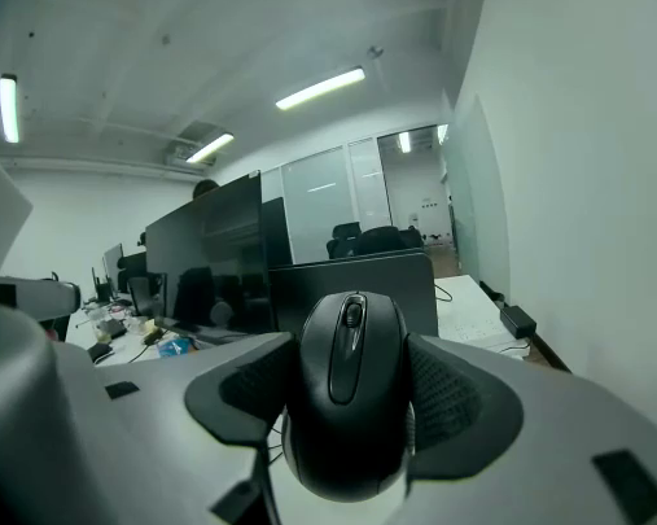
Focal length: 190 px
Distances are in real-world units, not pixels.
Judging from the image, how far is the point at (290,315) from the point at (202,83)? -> Approximately 4.31 m
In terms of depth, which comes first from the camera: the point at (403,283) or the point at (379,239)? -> The point at (403,283)
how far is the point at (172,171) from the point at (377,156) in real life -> Approximately 4.79 m
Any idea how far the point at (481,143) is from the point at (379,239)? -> Approximately 1.87 m
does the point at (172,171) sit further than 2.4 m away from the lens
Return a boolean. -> True
